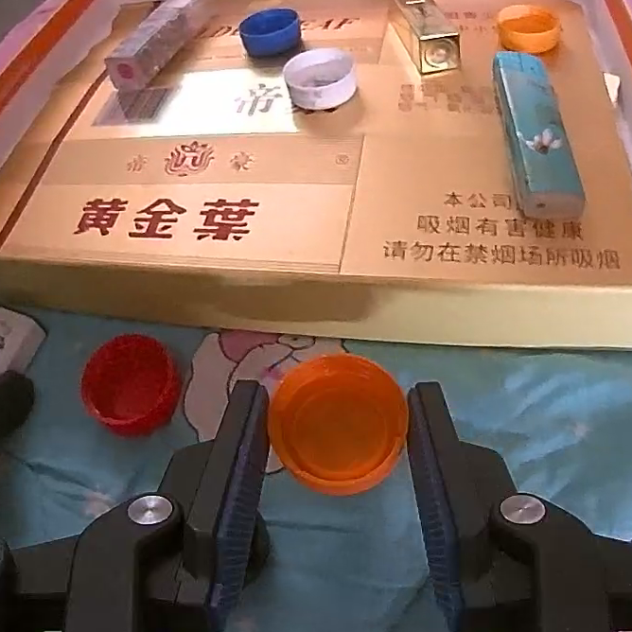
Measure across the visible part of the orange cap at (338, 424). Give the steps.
Real size ≈ 3.1 cm
Edges: (338, 352), (338, 496)
Apparent size = 496 - 352 = 144 px
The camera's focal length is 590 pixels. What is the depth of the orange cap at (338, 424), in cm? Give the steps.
Distance = focal length × real size / apparent size = 590 × 3.1 / 144 = 12.7 cm
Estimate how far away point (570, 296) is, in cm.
13.8
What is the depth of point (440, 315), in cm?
15.3
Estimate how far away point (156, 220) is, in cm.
21.3
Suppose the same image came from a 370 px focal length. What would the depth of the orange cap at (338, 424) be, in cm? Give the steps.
Distance = focal length × real size / apparent size = 370 × 3.1 / 144 = 8.0 cm
